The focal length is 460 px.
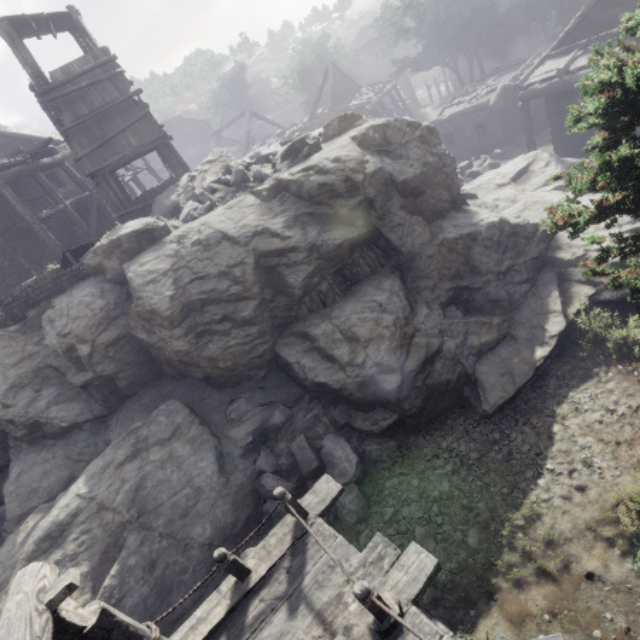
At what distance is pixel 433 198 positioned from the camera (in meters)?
13.8

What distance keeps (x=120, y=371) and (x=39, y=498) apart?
13.2 ft

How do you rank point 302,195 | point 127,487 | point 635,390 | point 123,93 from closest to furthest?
point 635,390
point 127,487
point 302,195
point 123,93

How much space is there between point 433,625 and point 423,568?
2.18 ft

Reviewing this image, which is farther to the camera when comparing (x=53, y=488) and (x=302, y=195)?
(x=53, y=488)

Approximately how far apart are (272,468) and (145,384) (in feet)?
16.7

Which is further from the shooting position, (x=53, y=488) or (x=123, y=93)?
(x=123, y=93)

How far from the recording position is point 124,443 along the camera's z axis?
1179cm

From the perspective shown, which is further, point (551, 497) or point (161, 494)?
point (161, 494)

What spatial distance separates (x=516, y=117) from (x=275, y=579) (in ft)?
98.3

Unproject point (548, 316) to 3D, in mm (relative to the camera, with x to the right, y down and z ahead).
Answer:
(6005, -116, 11388)

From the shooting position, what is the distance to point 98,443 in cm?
1436

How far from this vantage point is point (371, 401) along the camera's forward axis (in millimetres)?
11259

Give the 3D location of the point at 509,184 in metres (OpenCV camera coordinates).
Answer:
(8.04, -5.75, 18.09)

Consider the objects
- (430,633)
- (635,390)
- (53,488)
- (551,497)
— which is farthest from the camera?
(53,488)

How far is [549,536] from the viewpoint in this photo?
317 inches

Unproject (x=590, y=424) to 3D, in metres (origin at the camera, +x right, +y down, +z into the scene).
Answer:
(5.81, 2.21, 9.37)

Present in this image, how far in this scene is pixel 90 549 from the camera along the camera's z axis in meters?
10.3

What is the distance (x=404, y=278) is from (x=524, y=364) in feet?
13.4

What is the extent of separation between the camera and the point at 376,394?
11.3m

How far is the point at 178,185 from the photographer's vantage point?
62.8 ft

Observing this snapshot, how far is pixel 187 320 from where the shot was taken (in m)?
12.5

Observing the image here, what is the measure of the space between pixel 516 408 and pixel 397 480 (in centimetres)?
328
